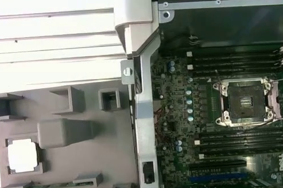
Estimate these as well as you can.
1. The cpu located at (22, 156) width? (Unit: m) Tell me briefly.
From the image, the width of the cpu located at (22, 156) is estimated at 0.045 metres.
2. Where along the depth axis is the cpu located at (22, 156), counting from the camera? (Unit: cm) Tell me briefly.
In camera coordinates, the cpu located at (22, 156) has a depth of 34.7 centimetres.
